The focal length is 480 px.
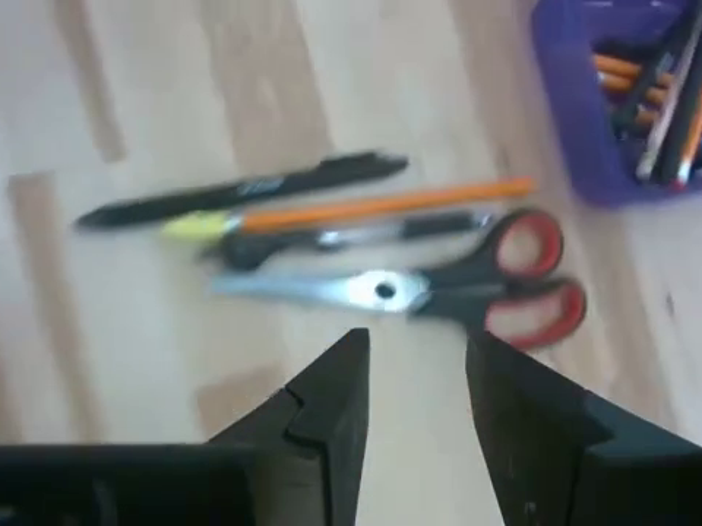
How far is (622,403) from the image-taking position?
0.267m

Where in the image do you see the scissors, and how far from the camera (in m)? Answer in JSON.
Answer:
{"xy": [468, 287], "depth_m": 0.233}

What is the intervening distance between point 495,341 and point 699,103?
0.271 metres

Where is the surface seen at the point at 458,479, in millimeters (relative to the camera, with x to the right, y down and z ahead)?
(54, 108, 231)

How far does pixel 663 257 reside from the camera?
0.289 meters

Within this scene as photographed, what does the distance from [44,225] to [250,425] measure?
169 millimetres

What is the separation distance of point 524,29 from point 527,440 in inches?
10.66

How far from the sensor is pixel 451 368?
236 millimetres

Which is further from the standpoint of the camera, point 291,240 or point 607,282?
point 607,282

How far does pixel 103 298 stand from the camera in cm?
19.4

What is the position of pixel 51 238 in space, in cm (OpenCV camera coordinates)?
(-11.6, -0.9, 19.1)

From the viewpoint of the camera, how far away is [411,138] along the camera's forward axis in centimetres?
24.3

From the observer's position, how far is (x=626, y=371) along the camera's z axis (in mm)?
270

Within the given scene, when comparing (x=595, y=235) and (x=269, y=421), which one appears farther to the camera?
(x=595, y=235)

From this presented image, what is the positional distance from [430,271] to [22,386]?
0.573 ft

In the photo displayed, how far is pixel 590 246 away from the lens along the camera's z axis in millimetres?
271

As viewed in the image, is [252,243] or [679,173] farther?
[679,173]

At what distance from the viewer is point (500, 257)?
0.248m
